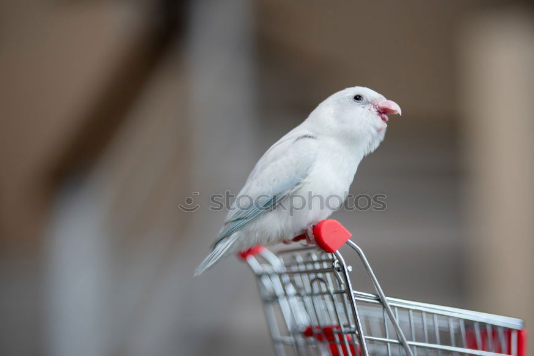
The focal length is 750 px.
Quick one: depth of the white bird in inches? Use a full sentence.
The camera's distance to the white bird comes out to 13.3 in.

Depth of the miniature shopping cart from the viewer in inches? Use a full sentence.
In camera coordinates, the miniature shopping cart has a depth of 13.5 in.

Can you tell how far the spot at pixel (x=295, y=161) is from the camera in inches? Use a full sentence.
From where the picture was taken, the spot at pixel (x=295, y=161) is about 13.3 in away.

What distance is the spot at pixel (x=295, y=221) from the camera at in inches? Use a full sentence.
The depth at the spot at pixel (x=295, y=221) is 13.3 in.

